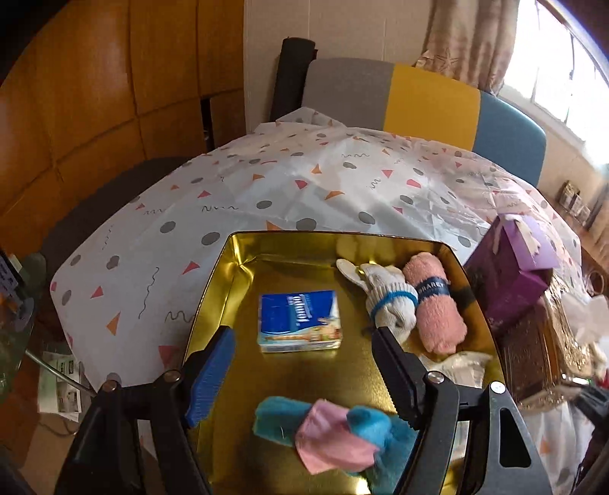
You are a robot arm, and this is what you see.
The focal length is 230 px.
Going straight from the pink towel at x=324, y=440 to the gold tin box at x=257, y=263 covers 221 millimeters.
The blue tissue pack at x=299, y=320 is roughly 73 millimeters across.
